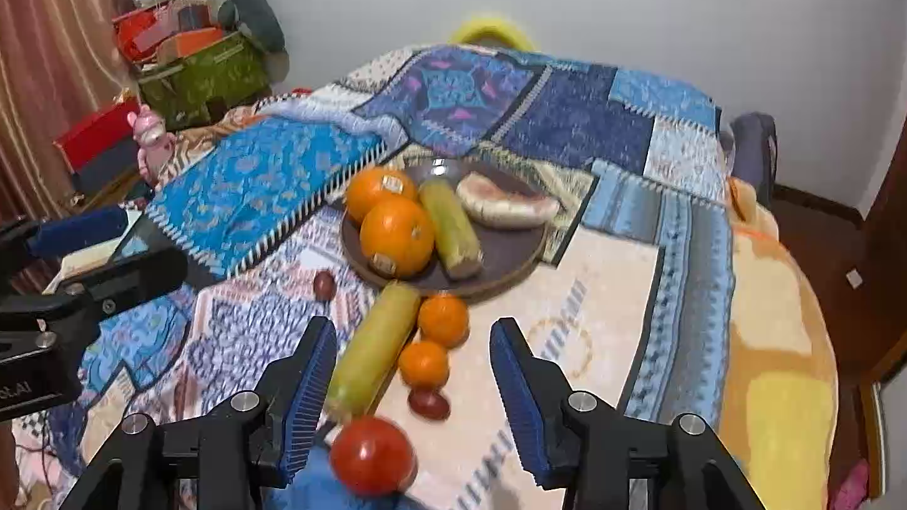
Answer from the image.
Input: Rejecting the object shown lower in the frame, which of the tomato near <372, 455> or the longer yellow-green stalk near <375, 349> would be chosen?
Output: The longer yellow-green stalk
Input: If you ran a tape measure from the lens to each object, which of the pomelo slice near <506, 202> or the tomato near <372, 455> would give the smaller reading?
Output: The tomato
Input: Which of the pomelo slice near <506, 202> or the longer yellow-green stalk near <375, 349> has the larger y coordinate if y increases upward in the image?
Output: The pomelo slice
